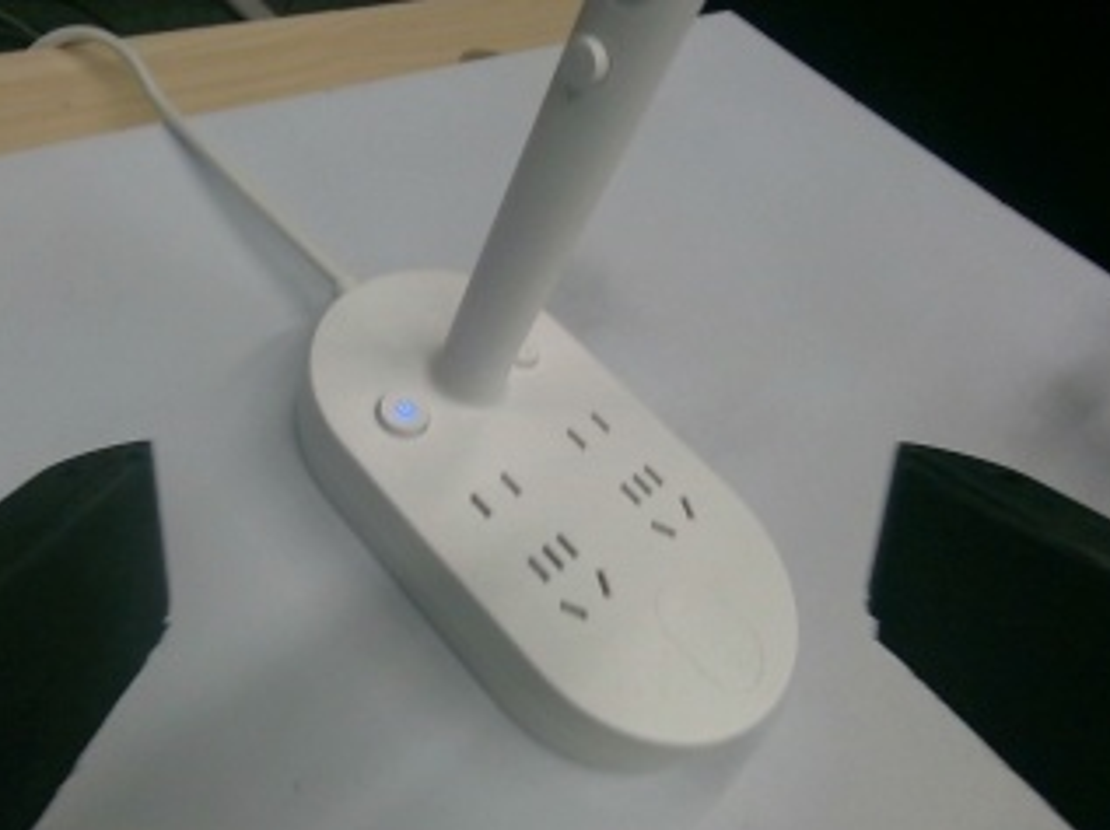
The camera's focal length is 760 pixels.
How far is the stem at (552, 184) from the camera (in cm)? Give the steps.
Real size: about 2.1 cm
Endpoints: (517, 166), (594, 207)
Apparent size = sqrt((594 - 517)^2 + (207 - 166)^2) = 87 px
Distance from the camera = focal length * real size / apparent size = 760 * 2.1 / 87 = 18.3 cm
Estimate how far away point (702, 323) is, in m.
0.346
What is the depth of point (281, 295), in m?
0.284
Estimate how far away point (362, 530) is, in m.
0.230
